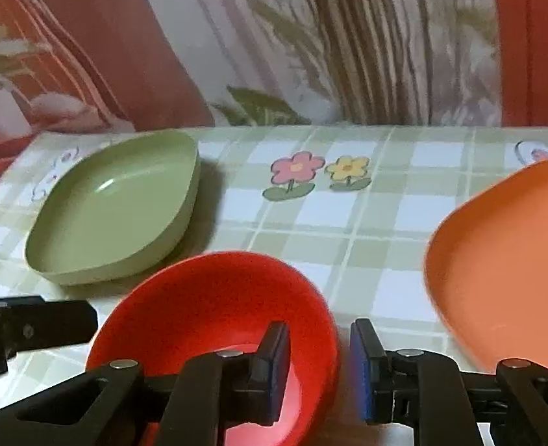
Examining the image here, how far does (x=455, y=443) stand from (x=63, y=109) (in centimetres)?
59.3

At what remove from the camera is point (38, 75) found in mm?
504

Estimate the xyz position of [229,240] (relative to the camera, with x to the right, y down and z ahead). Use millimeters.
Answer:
(-31, 12, 334)

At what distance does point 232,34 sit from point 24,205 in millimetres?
274

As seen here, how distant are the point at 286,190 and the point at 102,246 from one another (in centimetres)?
15.2

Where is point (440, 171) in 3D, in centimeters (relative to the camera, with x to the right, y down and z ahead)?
(11.4, -3.5, 32.0)

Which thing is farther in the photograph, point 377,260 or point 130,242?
point 130,242

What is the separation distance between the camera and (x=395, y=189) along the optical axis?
12.61 inches

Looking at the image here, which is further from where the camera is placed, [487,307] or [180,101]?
[180,101]

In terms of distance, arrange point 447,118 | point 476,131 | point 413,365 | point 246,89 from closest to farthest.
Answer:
point 413,365
point 476,131
point 447,118
point 246,89

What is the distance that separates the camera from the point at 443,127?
1.200 ft

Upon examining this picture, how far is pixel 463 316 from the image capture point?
230mm

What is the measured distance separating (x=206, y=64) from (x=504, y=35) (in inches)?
10.52

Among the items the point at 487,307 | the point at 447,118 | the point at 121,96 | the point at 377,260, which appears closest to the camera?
the point at 487,307

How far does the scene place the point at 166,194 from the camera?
38.1 centimetres

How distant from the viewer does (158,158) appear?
0.408 meters

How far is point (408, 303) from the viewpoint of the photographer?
254mm

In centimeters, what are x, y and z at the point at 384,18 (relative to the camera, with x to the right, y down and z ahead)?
(8.4, -15.9, 34.7)

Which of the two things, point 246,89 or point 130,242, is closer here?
point 130,242

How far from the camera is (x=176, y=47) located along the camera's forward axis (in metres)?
0.430

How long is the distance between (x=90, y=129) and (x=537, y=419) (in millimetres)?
593

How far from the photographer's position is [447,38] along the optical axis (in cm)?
33.5

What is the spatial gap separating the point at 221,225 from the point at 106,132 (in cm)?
30.2
